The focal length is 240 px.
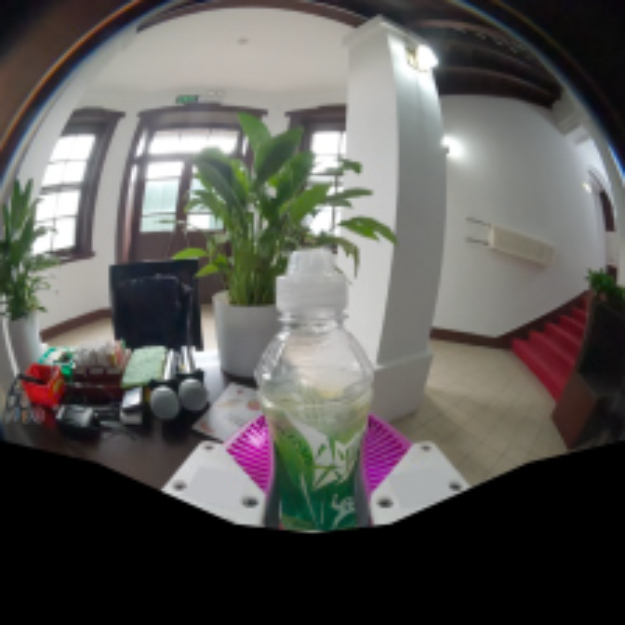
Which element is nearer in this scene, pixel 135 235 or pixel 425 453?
pixel 425 453

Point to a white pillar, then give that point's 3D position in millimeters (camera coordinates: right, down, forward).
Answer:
(394, 210), at (350, -436, 955)

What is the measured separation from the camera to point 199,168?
35.9 cm

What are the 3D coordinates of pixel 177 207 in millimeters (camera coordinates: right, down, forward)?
(-1983, -1496, 2891)

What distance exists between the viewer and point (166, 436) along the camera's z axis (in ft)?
0.94

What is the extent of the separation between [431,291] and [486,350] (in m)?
2.15

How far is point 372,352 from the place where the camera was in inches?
46.05

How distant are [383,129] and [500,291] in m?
2.62

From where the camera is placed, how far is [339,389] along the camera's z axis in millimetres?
89

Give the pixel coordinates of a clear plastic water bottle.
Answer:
[313,392]

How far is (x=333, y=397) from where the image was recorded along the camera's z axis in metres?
0.09

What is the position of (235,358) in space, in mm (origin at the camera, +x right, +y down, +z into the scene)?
(-159, 96, 471)

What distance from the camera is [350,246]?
511 mm

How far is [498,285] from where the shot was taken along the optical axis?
241.7 cm

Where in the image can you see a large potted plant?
[266,224]

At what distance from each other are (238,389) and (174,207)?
3509 mm

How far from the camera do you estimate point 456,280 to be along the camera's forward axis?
8.718 ft

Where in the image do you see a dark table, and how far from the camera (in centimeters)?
(146,447), 24.8 centimeters

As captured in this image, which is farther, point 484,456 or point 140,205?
point 140,205

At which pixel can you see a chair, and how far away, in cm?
(154,302), 76.9 cm

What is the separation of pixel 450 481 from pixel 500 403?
2.08 metres

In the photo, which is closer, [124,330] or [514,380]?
[124,330]
